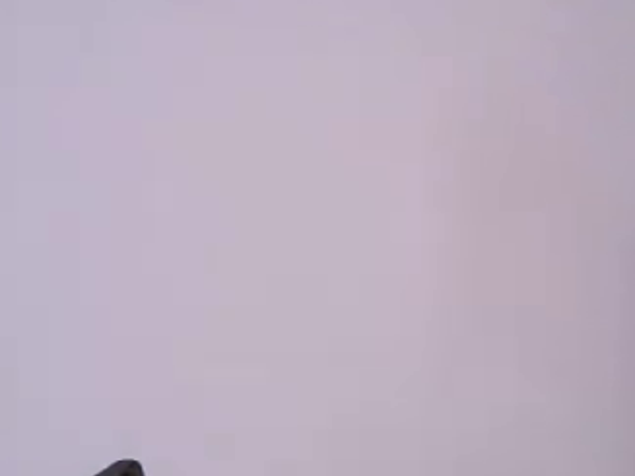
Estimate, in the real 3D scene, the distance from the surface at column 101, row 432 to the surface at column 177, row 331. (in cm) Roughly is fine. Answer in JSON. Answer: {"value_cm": 5}
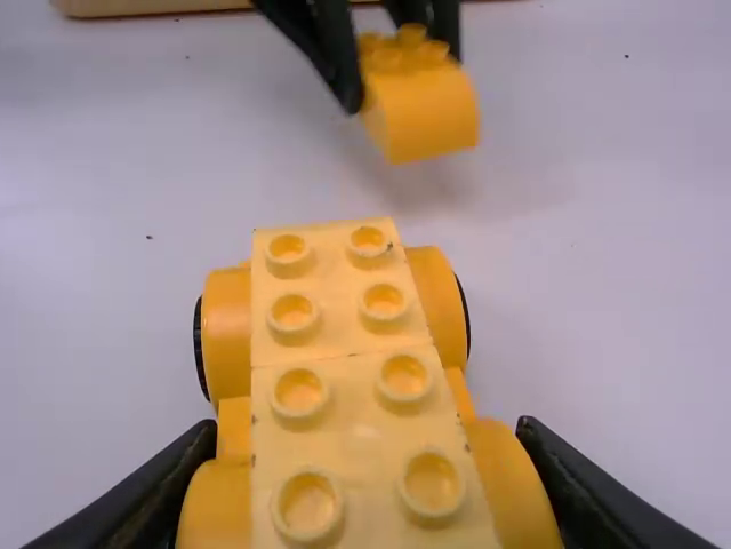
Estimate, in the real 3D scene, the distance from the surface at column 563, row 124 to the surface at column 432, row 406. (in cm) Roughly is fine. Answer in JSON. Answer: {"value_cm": 19}
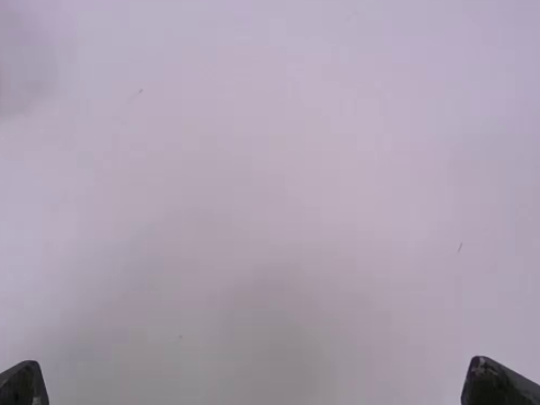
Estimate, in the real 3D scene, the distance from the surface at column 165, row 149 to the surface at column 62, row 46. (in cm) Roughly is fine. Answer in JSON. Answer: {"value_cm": 5}
